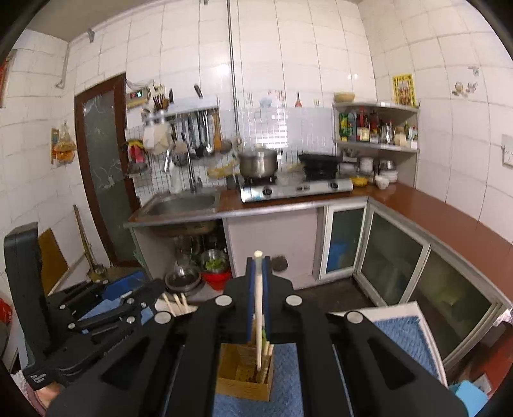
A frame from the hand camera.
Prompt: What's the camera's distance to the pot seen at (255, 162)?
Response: about 115.2cm

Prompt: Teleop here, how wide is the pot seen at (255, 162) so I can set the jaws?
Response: about 23.5cm

